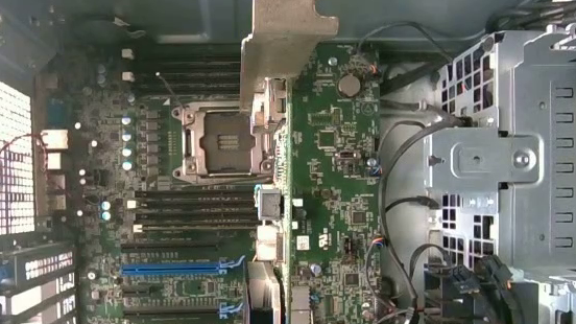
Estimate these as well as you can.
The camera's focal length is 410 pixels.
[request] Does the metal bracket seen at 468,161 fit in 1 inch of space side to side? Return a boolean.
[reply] false
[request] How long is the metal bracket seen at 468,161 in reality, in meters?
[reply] roughly 0.088 meters
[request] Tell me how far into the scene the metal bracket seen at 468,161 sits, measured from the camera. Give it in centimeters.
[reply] roughly 30.6 centimeters
